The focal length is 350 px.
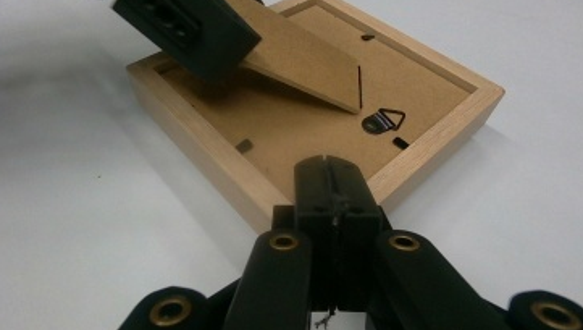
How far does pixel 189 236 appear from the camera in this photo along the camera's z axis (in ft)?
0.452

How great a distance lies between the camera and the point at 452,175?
161 mm

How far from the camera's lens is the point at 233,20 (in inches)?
4.16

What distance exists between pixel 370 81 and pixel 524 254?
0.311 ft

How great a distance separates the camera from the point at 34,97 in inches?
7.18

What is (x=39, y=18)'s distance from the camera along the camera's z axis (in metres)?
0.228

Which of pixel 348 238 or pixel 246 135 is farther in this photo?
pixel 246 135

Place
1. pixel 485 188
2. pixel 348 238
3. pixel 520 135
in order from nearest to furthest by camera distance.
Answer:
pixel 348 238 → pixel 485 188 → pixel 520 135

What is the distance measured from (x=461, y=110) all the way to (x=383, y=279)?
4.00 inches

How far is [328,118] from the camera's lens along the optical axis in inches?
5.66

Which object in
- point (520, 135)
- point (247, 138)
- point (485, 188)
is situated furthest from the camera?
point (520, 135)

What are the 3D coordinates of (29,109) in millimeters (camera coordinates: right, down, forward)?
(-134, -29, 177)

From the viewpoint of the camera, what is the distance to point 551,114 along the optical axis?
0.190m

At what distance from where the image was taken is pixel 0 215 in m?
0.140

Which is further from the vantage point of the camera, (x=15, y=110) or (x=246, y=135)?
(x=15, y=110)

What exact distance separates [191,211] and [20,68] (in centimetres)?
14.3

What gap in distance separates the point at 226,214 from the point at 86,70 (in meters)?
0.128

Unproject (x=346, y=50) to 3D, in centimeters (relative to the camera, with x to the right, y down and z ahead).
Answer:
(2.7, -5.6, 17.3)

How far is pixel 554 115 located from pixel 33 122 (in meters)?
0.271

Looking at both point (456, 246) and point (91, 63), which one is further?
point (91, 63)

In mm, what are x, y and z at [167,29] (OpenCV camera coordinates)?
(-38, -41, 106)

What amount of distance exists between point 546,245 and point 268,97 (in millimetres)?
129

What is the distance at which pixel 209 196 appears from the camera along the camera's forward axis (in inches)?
5.90
